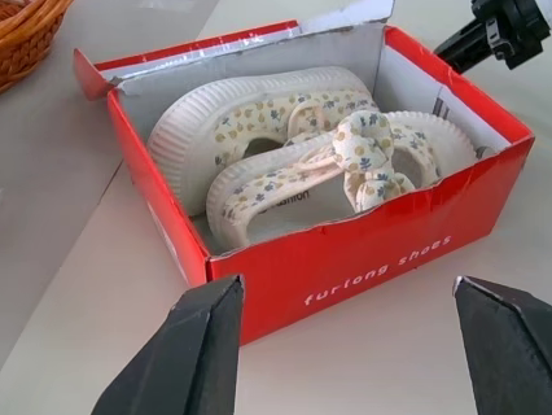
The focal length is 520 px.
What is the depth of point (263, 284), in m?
0.241
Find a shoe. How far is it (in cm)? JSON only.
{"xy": [280, 192], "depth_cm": 26.9}
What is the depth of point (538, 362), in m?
0.069
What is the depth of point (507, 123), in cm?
29.5
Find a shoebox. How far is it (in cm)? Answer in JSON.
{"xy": [301, 272], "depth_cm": 25.0}
